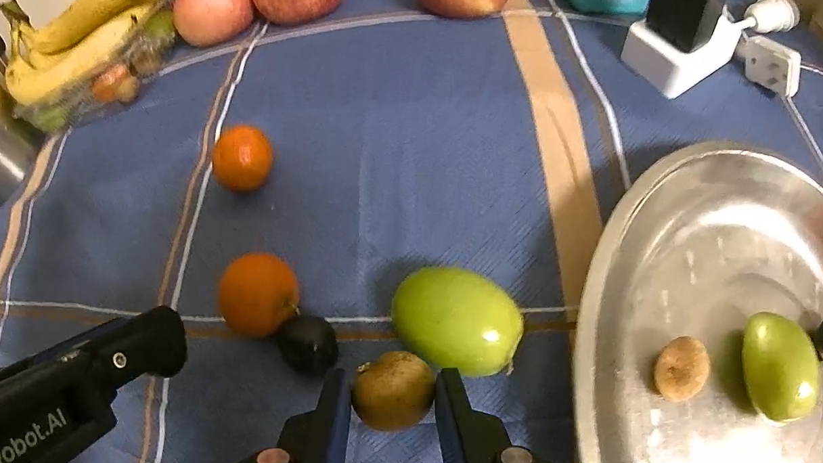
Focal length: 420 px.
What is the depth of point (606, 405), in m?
0.133
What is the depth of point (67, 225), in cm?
24.3
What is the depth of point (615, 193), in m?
0.181
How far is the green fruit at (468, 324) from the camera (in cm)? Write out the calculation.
True span ≈ 4.9 cm
Edge pixels: (397, 289), (516, 349)
Span in the image = √((516 - 397)² + (349 - 289)²) = 133 px
Distance from the camera = focal length × true span / span in the image = 420 × 4.9 / 133 = 15.5 cm
